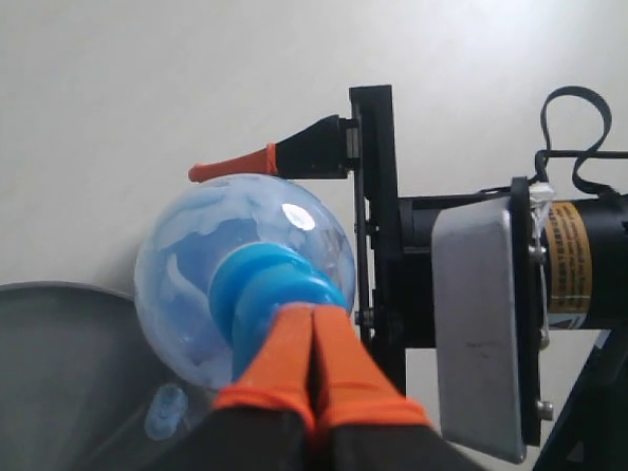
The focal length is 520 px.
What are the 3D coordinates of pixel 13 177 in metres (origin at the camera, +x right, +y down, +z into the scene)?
(-0.190, -0.037, 0.330)

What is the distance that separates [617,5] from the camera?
0.53 metres

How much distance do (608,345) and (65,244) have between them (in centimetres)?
42.6

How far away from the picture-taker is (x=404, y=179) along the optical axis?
1.372 ft

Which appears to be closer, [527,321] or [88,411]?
[527,321]

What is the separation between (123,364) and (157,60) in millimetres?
210

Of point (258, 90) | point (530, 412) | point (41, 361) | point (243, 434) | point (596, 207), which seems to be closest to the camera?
point (243, 434)

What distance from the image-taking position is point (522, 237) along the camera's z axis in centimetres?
18.8

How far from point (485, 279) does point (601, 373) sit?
1.034 feet

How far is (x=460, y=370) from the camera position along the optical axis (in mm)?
195

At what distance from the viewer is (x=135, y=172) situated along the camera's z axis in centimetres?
35.3

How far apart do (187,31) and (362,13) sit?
0.15 m

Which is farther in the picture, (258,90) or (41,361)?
(258,90)

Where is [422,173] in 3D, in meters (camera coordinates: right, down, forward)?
(0.089, -0.051, 0.424)

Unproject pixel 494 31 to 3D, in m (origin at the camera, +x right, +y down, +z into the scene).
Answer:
(0.165, -0.187, 0.473)

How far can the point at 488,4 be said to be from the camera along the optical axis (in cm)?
47.7

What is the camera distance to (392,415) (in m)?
0.08

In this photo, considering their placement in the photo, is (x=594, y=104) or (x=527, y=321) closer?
(x=527, y=321)

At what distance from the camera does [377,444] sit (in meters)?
0.07

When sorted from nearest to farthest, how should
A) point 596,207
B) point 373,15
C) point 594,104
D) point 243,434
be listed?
point 243,434 < point 596,207 < point 373,15 < point 594,104

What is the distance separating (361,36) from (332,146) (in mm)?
234

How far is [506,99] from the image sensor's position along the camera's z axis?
46.5cm

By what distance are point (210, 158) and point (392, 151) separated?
17.3cm
